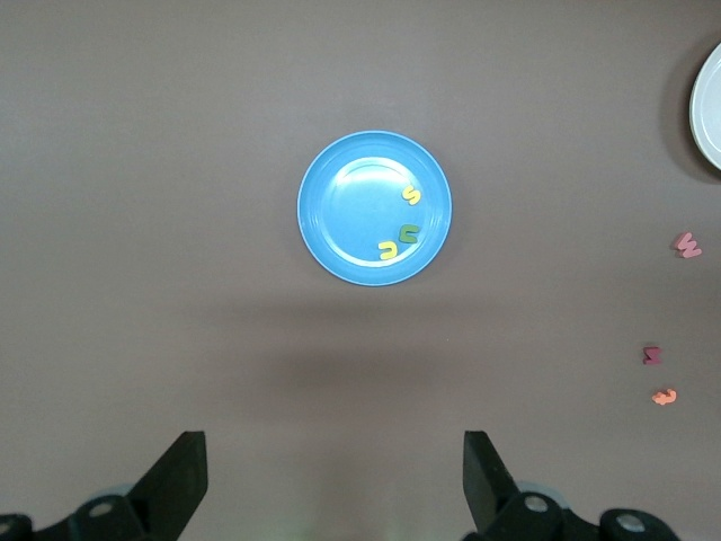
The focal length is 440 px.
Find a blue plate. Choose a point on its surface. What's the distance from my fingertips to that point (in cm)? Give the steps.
Where the fingertips would meet: pixel (336, 440), depth ~ 16.4 cm
Blue plate: pixel (374, 196), depth ~ 57.3 cm
Ahead = object depth - fingertip depth = 57.3 - 16.4 = 40.9 cm
Right of the fingertips ~ 2.4 cm
Down from the fingertips ~ -16.6 cm
Total distance = sqrt(ahead**2 + right**2 + down**2) = sqrt(40.9**2 + 2.4**2 + (-16.6)**2) = 44.2 cm
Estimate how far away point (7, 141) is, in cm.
55.9
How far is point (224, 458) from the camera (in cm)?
64.1
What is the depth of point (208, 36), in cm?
54.1
